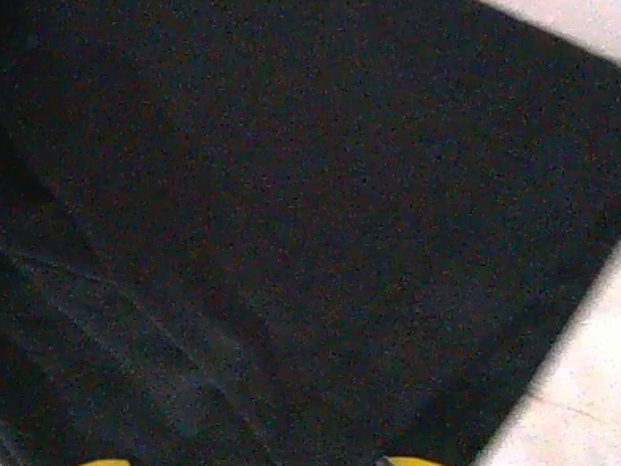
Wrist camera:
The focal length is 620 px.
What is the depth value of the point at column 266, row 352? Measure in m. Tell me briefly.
Maybe 0.192 metres.
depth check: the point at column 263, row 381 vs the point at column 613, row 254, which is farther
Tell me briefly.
I'd go with the point at column 263, row 381.
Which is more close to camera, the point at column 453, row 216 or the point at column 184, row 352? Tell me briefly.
The point at column 453, row 216 is the nearer one.
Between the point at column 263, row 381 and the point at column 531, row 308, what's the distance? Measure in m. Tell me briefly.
I get 0.081 metres.
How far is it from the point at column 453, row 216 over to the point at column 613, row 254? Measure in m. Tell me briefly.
Around 0.038 metres, point to point.
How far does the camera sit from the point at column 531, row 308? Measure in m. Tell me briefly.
The depth is 0.158 metres.
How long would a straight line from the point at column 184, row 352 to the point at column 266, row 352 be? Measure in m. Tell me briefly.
0.034 metres or so.
